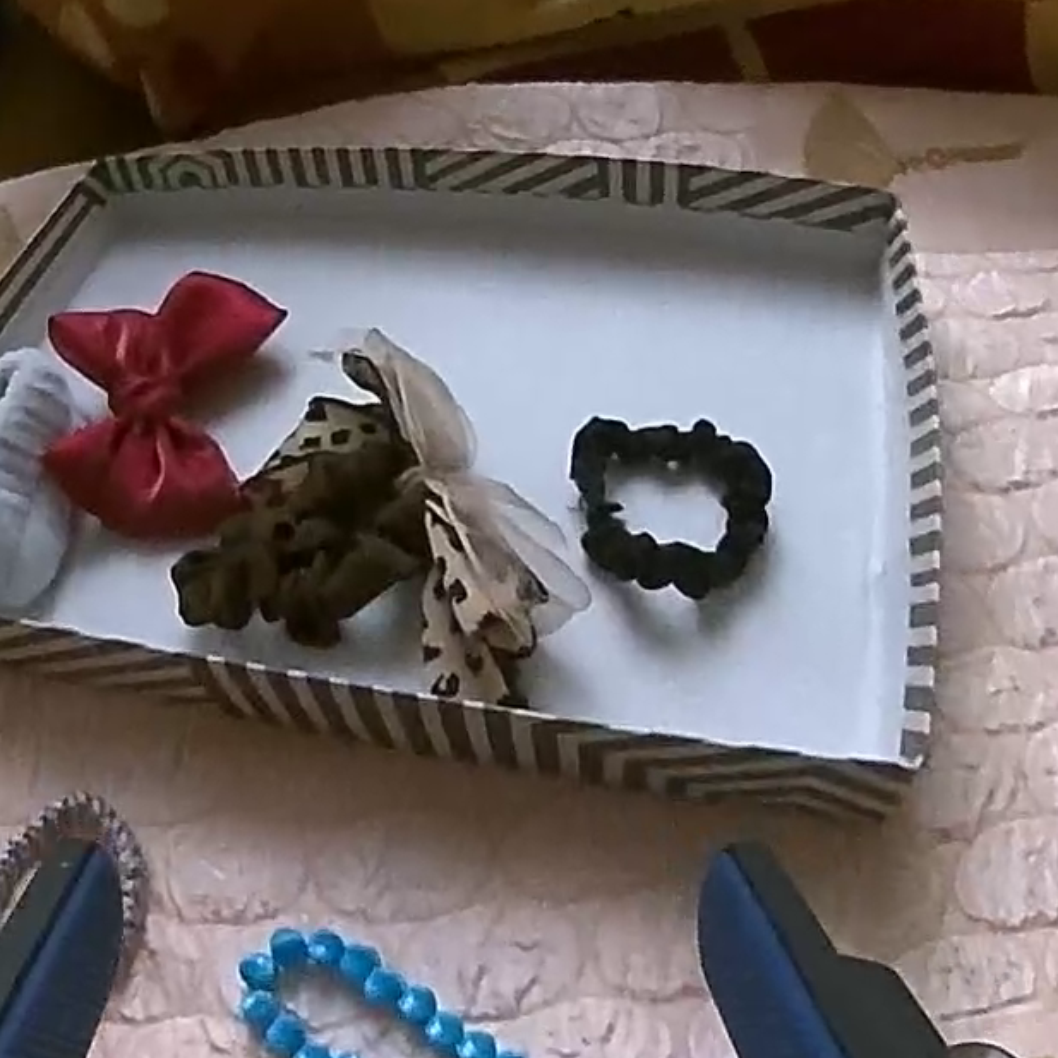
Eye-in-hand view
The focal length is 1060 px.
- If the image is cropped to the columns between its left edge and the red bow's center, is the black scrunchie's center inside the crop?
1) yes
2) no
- 2) no
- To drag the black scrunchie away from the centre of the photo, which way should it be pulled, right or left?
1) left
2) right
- 2) right
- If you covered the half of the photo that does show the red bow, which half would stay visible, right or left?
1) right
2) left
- 1) right
